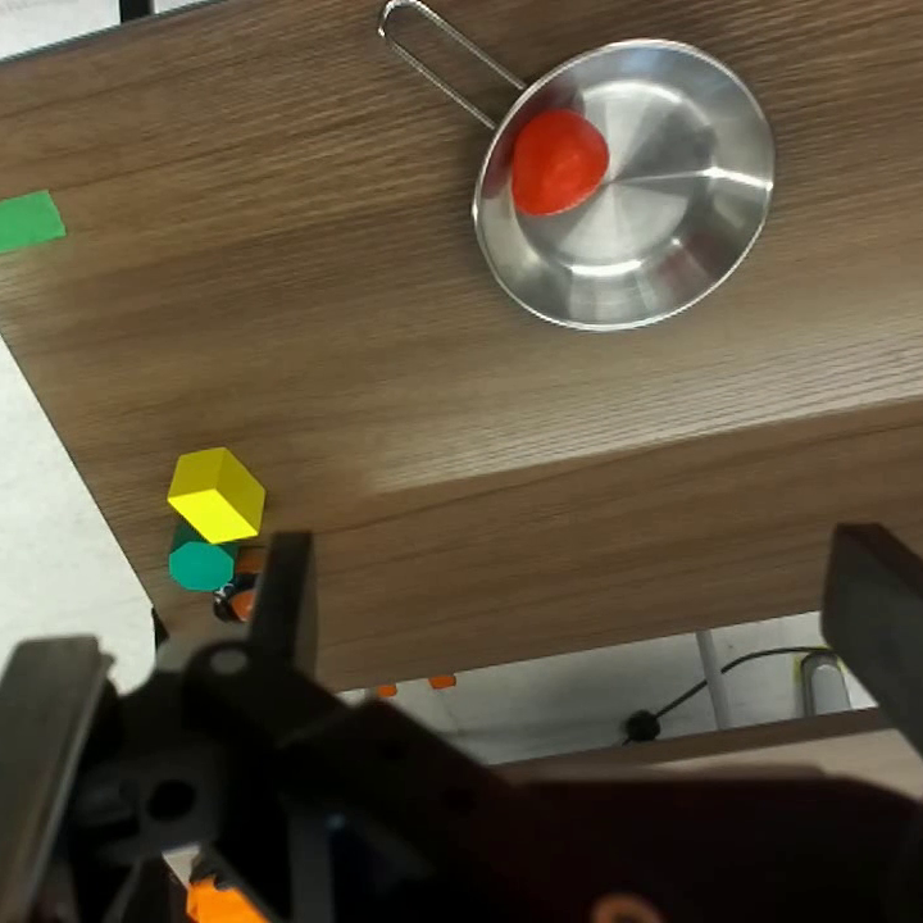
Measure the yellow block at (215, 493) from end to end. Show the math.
Actual size: about 6.2 cm
Edges: (179, 457), (255, 533)
Apparent size = sqrt((255 - 179)^2 + (533 - 457)^2) = 107 px
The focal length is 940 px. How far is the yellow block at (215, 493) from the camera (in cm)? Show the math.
Depth = focal length * actual size / apparent size = 940 * 6.2 / 107 = 54.5 cm
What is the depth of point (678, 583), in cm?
59.6
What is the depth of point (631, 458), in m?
0.54
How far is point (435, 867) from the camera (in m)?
0.08
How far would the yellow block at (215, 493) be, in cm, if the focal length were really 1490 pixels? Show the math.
Depth = focal length * actual size / apparent size = 1490 * 6.2 / 107 = 86.3 cm
